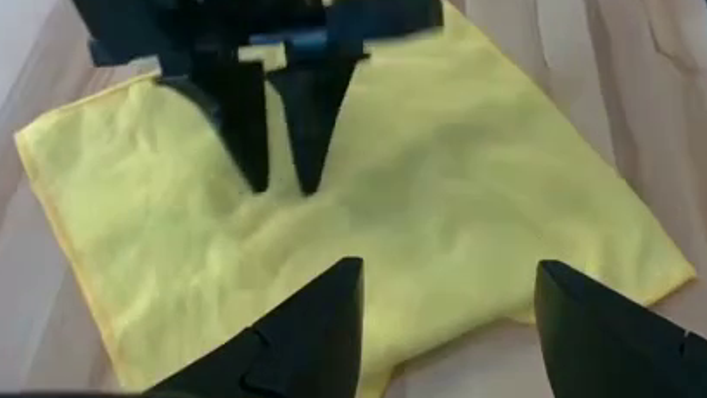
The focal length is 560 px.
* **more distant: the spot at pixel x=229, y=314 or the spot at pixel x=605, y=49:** spot at pixel x=605, y=49
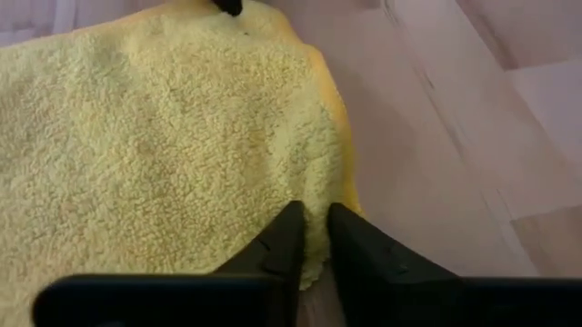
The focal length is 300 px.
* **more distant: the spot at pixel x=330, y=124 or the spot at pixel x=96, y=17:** spot at pixel x=96, y=17
